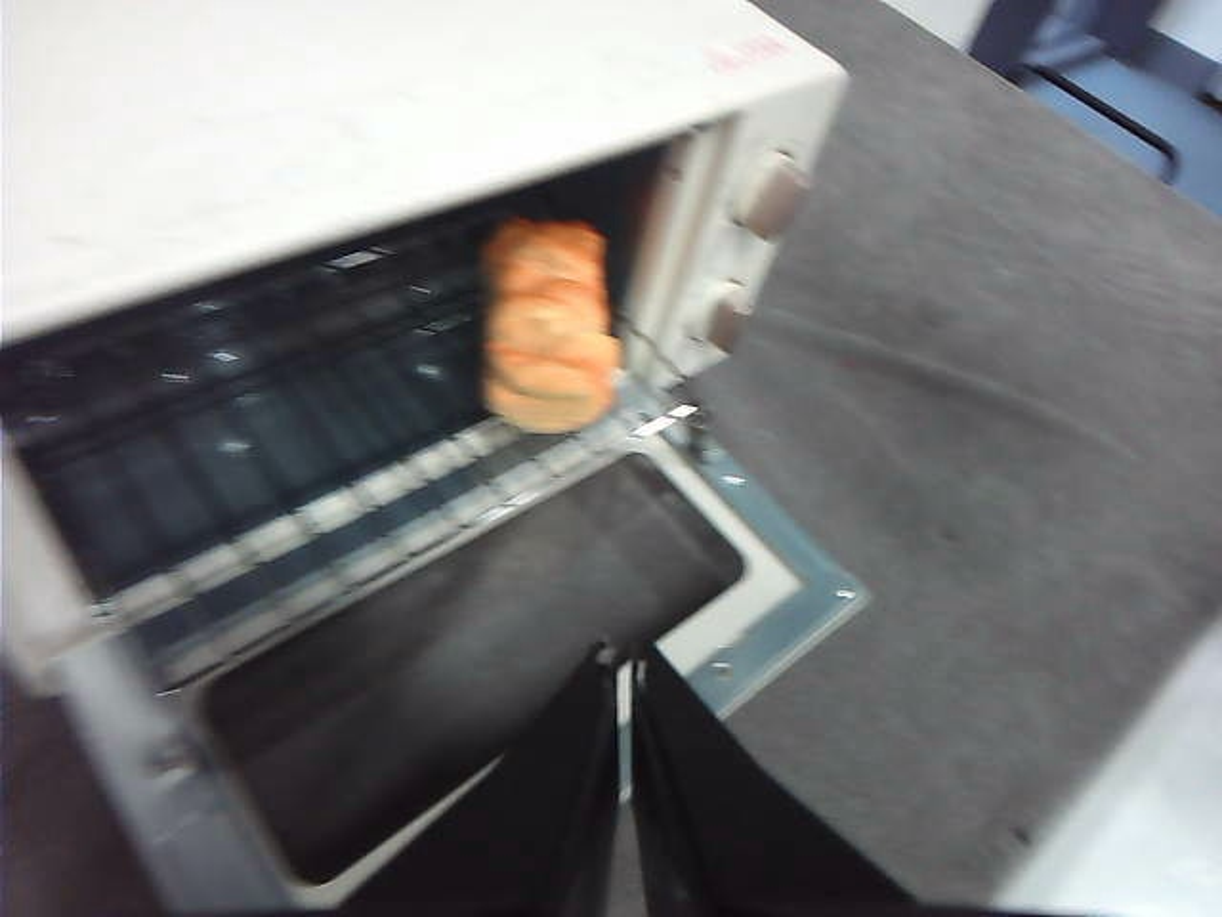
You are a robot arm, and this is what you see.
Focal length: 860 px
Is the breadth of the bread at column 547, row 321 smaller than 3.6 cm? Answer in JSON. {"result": false}
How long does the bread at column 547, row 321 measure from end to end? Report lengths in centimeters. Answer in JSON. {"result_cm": 9.8}
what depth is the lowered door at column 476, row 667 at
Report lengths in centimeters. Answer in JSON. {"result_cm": 38.7}
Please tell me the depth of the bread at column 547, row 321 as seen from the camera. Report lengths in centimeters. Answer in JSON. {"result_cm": 36.1}
